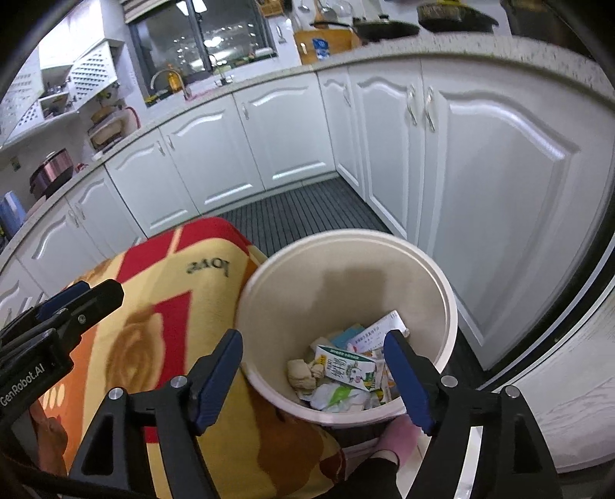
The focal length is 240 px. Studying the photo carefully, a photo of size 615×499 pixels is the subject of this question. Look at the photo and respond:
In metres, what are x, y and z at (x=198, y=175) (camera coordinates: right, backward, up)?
(-0.661, -1.216, 0.578)

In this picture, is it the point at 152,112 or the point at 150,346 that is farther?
the point at 152,112

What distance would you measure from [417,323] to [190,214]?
4.828 feet

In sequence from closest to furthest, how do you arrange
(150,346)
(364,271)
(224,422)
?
(224,422)
(150,346)
(364,271)

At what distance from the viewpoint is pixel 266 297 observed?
33.3 cm

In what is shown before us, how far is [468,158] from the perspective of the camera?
34.9cm

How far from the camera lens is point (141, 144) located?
3.146 feet

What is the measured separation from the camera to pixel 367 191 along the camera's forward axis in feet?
3.268

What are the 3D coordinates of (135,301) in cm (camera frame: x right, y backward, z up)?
(-22.1, -24.2, -3.7)

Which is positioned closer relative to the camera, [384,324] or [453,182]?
[384,324]

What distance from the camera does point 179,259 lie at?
27.5cm

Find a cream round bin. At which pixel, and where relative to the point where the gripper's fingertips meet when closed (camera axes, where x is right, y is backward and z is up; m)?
(441,292), offset (0.155, -0.121, 0.013)

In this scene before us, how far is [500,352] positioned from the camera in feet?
1.321

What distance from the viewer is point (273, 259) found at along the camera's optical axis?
1.103 feet

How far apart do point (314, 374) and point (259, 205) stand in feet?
4.009

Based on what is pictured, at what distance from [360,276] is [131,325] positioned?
1.121ft

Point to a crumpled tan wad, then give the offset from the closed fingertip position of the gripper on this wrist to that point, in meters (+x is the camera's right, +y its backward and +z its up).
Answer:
[301,374], offset (-0.013, -0.219, -0.123)

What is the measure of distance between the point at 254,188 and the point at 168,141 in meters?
0.621

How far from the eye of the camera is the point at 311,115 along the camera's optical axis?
112.1cm
